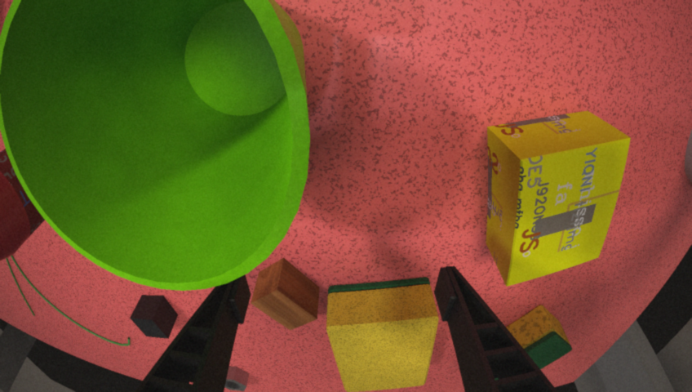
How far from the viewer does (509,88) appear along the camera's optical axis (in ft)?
0.468

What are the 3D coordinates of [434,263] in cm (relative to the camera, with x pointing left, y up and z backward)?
(-6.0, -4.6, -20.8)

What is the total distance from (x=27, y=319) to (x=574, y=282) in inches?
30.09

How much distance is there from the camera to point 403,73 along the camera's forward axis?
0.463 ft

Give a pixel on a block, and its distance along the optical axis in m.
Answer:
[286, 295], 0.185 m

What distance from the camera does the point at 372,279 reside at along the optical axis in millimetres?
216

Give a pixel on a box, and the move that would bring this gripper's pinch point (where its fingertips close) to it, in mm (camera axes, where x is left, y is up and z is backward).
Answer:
[551,192], offset (-99, 31, -24)

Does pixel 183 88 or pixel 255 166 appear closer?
pixel 255 166

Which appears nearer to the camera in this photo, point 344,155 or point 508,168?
point 508,168

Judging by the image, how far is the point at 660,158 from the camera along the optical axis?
0.160m

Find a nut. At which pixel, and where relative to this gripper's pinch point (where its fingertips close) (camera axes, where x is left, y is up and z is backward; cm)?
(237, 377), offset (11.6, -16.5, -18.4)

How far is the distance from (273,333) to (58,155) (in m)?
0.231

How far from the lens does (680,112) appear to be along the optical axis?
0.138m

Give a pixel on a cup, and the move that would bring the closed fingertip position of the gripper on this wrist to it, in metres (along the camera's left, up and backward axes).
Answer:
[158, 131], offset (0.076, 0.056, -0.008)

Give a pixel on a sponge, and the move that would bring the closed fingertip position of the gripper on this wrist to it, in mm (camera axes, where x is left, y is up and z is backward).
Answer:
[382, 332], offset (-25, -58, -85)

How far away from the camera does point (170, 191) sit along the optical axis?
0.101m

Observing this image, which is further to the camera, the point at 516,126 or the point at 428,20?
the point at 516,126

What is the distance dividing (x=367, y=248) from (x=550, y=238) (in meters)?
0.111

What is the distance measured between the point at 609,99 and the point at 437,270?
163mm

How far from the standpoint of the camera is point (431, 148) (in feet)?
0.532

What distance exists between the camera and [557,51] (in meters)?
0.129

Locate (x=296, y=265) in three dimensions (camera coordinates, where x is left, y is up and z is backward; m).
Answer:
(0.033, -0.047, -0.209)
